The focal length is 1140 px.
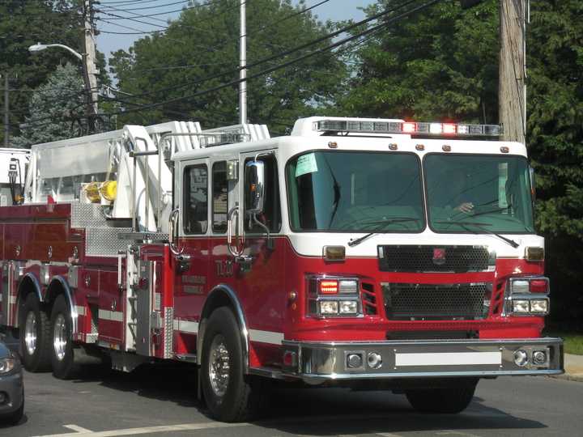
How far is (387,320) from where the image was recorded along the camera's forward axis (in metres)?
9.62

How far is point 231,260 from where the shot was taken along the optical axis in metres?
10.6

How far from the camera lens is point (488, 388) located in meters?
14.1

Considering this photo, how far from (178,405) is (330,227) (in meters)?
3.29

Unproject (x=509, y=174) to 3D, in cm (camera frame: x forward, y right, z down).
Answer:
(1050, 202, -41)

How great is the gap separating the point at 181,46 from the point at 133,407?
66.0 metres

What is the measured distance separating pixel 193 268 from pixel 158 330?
872 mm

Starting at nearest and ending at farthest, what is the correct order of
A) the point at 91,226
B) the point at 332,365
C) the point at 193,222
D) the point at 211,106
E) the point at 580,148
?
the point at 332,365 < the point at 193,222 < the point at 91,226 < the point at 580,148 < the point at 211,106

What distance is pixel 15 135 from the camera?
61.2m

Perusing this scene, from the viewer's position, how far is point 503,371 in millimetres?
9844

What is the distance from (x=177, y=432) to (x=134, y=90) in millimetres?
63603

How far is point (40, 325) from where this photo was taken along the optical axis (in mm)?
14633

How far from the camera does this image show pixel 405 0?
39500 mm

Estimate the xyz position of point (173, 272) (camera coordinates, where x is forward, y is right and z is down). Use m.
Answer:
(11.64, -1.21, 0.55)

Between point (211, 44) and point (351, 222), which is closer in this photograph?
point (351, 222)

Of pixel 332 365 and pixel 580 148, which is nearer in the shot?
pixel 332 365

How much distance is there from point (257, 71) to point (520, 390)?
172 ft

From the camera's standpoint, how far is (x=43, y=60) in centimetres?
6066

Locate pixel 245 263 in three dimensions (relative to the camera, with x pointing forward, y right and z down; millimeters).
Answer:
(10320, -415, 408)

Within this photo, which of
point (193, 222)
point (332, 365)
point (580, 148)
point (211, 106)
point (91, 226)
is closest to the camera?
point (332, 365)

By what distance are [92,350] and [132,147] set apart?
8.37 feet

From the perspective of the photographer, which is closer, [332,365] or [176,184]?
[332,365]

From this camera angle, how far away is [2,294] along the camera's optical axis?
16.0 metres
